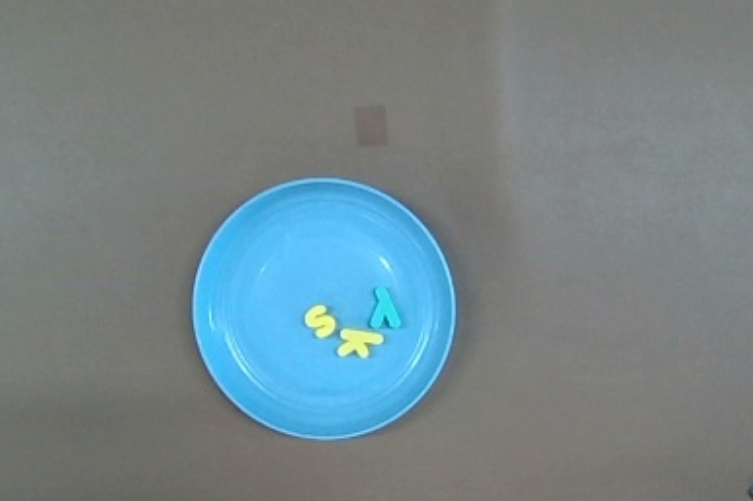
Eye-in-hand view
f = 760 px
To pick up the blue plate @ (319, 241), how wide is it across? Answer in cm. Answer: 19.6
